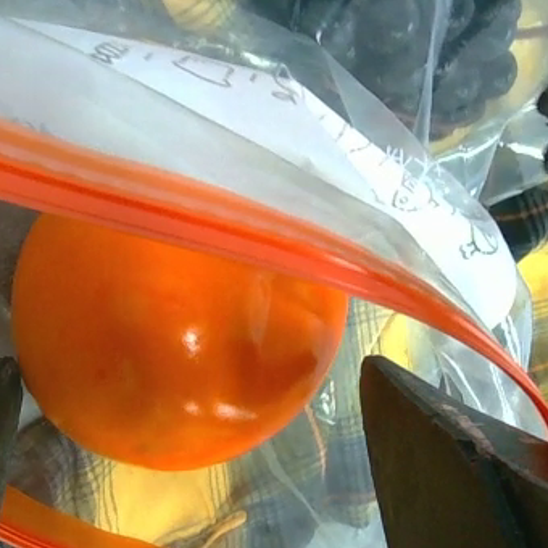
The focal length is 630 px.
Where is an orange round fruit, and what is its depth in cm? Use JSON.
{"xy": [166, 355], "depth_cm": 12.3}
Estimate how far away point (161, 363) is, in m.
0.123
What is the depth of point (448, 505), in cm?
9.8
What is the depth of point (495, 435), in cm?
9.6
